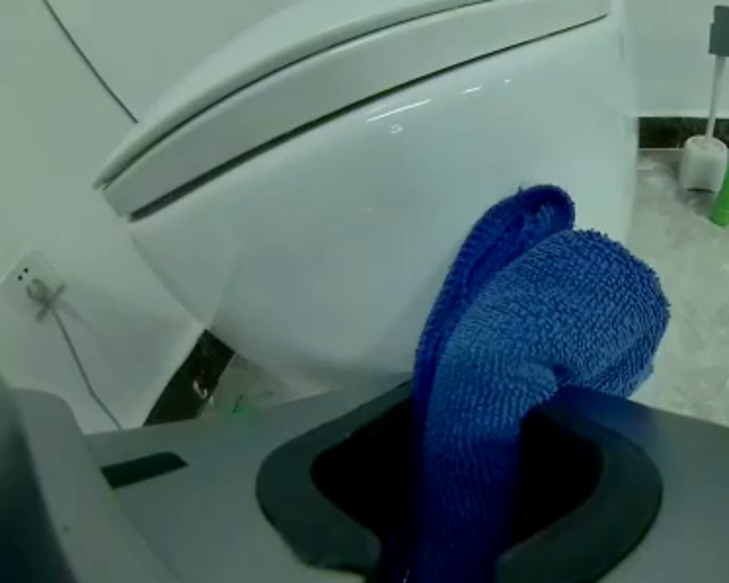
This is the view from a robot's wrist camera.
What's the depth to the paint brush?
No paint brush in view, so I can't say.
How far does the folded blue cloth at (517, 346) lie from the point of view of this shot?
Close to 7.1 cm.
Can the camera see the toilet brush right now?
Yep
what is distance of the surface at (599, 369) to the camera
About 7.0 cm from the camera.
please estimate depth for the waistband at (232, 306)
No waistband in view, so I can't say.
Hey, which is nearer the camera, the surface at (650, 143) or the surface at (581, 289)?
Pretty sure it's the surface at (581, 289).
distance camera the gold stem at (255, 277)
I can't tell, because I don't see any gold stem.
